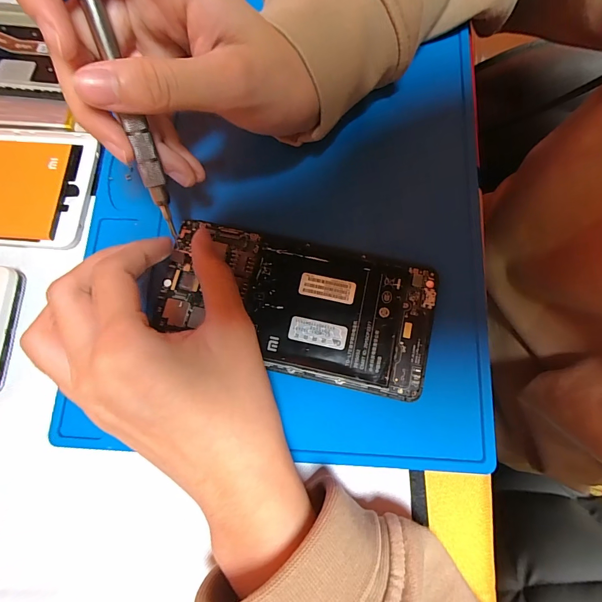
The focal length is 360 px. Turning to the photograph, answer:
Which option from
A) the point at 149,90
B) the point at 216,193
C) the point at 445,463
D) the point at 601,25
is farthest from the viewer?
the point at 601,25

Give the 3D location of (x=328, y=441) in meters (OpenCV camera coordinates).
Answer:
(0.014, 0.072, 0.185)

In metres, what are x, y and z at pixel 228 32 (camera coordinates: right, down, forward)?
(-0.028, -0.104, 0.140)

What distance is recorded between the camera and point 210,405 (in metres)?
0.14

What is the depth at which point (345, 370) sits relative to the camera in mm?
187

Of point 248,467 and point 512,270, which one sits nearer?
point 248,467

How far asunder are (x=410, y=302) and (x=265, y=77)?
0.13m

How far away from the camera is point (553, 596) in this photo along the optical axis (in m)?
0.34

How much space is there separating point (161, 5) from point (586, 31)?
0.31 metres

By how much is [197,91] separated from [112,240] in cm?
11.5

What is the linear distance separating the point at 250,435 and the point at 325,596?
0.06m

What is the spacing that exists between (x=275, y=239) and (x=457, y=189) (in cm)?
10.7

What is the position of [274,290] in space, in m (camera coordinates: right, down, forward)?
(-0.015, -0.006, 0.199)

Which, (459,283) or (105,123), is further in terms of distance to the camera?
(459,283)

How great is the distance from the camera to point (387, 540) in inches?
5.69

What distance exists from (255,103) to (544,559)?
499 millimetres

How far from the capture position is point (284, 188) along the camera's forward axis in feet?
0.72

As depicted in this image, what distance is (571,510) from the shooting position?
1.413 ft

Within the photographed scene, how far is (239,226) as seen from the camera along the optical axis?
0.703 ft

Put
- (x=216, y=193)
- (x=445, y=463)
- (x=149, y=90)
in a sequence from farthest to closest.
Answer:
1. (x=216, y=193)
2. (x=445, y=463)
3. (x=149, y=90)

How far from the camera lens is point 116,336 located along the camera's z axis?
12.7 centimetres

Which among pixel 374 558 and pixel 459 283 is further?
pixel 459 283

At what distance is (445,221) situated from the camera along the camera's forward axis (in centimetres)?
20.4
